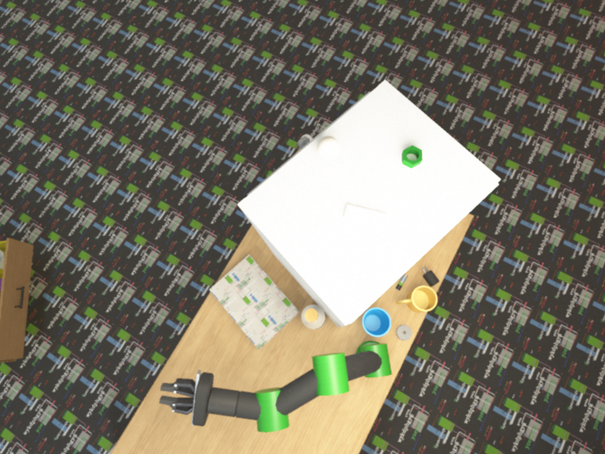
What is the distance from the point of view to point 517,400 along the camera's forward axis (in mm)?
1764

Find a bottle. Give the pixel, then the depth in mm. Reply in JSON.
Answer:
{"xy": [313, 317], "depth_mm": 866}

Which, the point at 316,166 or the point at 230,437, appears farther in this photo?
the point at 230,437

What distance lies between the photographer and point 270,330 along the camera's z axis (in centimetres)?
106.1

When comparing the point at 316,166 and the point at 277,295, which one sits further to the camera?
the point at 277,295

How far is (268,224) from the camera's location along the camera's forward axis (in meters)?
0.649

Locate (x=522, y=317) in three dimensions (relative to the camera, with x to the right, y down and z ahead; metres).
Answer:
(1.079, 0.442, 1.858)

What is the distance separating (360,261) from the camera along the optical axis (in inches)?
24.49

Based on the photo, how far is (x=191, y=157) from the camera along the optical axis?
221.8 centimetres

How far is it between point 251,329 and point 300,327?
13.9 centimetres

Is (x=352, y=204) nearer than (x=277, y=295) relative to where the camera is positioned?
Yes

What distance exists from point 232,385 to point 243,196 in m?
1.242

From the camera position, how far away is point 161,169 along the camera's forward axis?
2.211 m

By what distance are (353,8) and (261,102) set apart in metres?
0.873

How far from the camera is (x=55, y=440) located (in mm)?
1861

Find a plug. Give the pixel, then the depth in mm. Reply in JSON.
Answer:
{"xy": [430, 277], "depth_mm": 1064}

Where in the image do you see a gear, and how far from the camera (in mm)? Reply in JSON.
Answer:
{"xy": [406, 334], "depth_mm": 1047}

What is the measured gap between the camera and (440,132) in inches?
26.45

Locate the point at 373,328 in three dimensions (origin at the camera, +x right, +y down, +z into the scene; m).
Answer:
(0.200, 0.286, 1.067)

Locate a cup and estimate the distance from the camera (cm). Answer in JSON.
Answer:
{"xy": [376, 321], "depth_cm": 107.2}

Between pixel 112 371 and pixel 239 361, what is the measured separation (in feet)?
3.972
